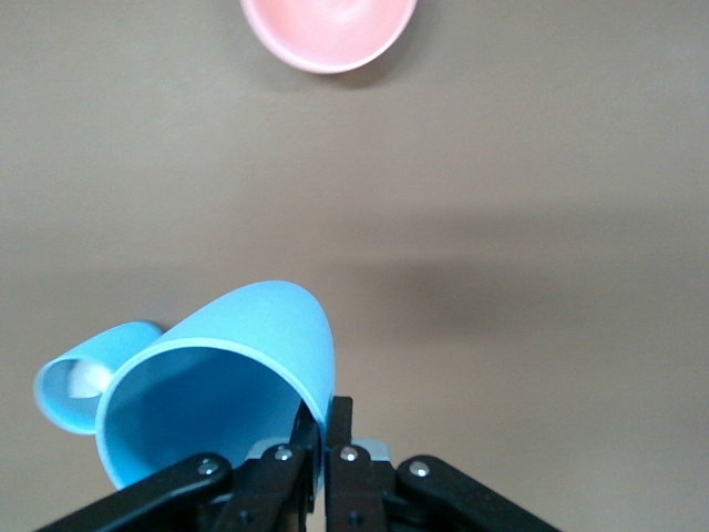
<question>How far off is the pink bowl at (329, 29) from whoever took this picture?</question>
<answer>14.2 inches</answer>
<question>How far is point (659, 466) from me, looking through this camera?</question>
<answer>19.5 inches</answer>
<question>Distance from the light-blue cup at (223, 371) to point (11, 184)?</question>
<answer>15.0 inches</answer>
<question>Looking at this photo, what's the depth of the light-blue cup at (223, 371)?</question>
<answer>8.0 inches</answer>
<question>Work out how far point (228, 253) is from the camera's viewpoint.</question>
<answer>17.2 inches</answer>
<question>Which has more distance from the camera: point (245, 422) or point (400, 272)?</question>
<answer>Point (400, 272)</answer>
<question>What's the depth to point (11, 184)?</question>
<answer>16.7 inches</answer>
<question>Find the distance between point (329, 147) and the camera.</question>
<answer>15.9 inches</answer>
